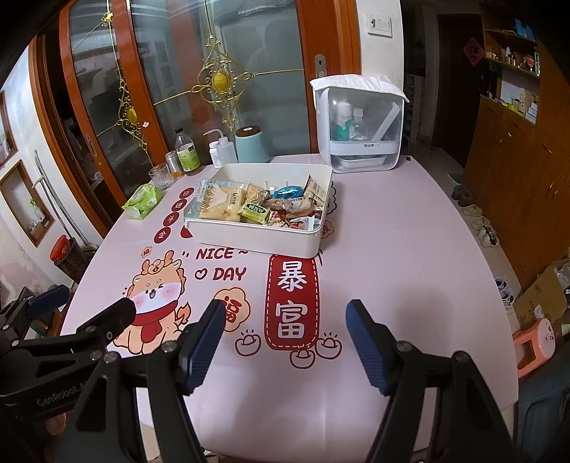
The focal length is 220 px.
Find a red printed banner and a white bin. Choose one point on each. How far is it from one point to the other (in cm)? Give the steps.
Red printed banner: pixel (291, 298), depth: about 37.4 cm
White bin: pixel (381, 100), depth: about 46.8 cm
Difference in the image plane: about 55.9 cm
Depth difference = 46.8 - 37.4 = 9.4 cm
Distance = sqrt(difference in the image plane^2 + depth difference^2) = sqrt(55.9^2 + 9.4^2) = 56.7 cm
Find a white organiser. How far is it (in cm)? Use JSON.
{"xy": [262, 238], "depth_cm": 40.9}
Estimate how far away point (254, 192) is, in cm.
49.5
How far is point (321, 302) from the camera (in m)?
0.362
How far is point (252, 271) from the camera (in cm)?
42.3
